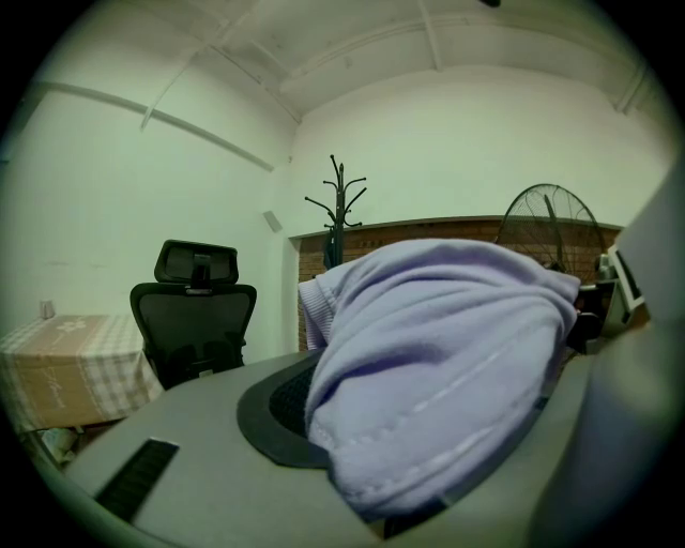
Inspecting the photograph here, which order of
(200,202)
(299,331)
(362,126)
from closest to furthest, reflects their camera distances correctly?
1. (200,202)
2. (362,126)
3. (299,331)

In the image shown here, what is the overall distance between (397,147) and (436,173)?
37.6 cm

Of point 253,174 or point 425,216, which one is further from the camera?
point 253,174

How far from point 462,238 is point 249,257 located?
1640 millimetres

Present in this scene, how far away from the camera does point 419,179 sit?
3.036ft

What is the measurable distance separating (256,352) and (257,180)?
1614 mm

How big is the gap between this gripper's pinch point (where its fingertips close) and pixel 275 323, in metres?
1.546

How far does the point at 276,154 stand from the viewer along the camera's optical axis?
4.574ft

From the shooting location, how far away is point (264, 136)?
1.238 metres

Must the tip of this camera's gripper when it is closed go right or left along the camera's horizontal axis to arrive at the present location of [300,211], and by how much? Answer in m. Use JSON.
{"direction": "left", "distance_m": 0.417}

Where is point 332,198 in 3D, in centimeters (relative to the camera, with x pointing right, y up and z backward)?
(-9.9, 60.7, -124.9)

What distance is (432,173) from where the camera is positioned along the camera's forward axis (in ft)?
2.896

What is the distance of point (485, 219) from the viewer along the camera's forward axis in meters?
0.803

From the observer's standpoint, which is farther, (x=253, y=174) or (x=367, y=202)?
(x=253, y=174)

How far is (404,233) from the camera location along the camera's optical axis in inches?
43.32

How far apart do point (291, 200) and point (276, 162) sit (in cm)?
47.2

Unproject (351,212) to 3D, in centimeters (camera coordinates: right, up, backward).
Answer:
(5.4, 44.9, -115.9)

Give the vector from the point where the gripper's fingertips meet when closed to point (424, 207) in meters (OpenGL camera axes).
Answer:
(0.492, 0.464, -0.801)

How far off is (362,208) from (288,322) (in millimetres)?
1230

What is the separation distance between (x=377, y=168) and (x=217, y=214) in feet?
4.161

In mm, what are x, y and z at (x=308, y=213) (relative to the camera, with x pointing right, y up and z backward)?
(-316, 525, -1365)

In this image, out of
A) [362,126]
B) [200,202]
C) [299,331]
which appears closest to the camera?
[200,202]

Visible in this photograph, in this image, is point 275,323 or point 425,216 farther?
point 275,323

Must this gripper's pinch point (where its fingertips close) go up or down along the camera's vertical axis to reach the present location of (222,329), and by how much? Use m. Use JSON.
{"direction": "down", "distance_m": 0.194}

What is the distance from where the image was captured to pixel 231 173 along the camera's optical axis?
107.6 centimetres

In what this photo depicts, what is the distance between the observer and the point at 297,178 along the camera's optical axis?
1474mm

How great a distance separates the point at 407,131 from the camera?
956 millimetres
